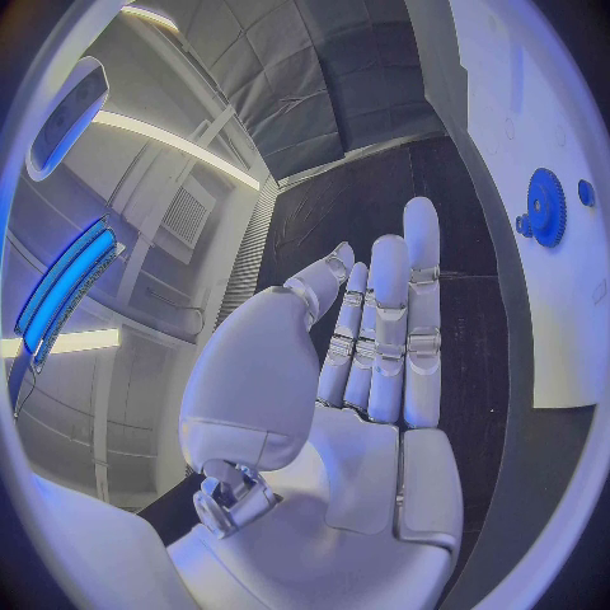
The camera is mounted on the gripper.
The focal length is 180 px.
**Report the depth value at the spot at (264, 239).
[1] 1.40 m
[2] 2.82 m**
1

**What is the true 3D distance from the spot at (287, 160) to the spot at (264, 239)?
[1] 0.27 m
[2] 2.52 m
[3] 1.19 m
[4] 0.56 m**
4

**What's the 3D distance the spot at (294, 140) to the spot at (211, 272)?
[1] 1.51 m
[2] 3.02 m
[3] 0.75 m
[4] 0.38 m**
1

**Say the depth of the spot at (357, 159).
[1] 1.69 m
[2] 1.06 m**
2

